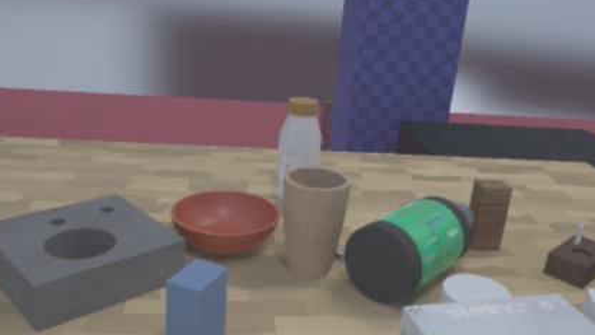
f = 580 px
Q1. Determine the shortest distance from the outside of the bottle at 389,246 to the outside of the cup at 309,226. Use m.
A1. approximately 0.011 m

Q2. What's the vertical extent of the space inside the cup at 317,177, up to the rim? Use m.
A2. approximately 0.081 m

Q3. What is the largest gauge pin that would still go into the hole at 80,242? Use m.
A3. approximately 0.051 m

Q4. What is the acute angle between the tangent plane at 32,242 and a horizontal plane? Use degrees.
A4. approximately 0°

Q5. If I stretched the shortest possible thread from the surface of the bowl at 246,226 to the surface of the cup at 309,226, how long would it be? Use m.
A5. approximately 0.013 m

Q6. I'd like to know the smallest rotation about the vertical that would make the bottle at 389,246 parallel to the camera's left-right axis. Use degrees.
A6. approximately 48°

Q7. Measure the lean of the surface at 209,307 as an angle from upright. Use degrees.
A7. approximately 0°

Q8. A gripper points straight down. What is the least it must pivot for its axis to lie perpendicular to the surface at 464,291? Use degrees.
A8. approximately 0°

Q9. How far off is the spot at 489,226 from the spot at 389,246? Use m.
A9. approximately 0.161 m

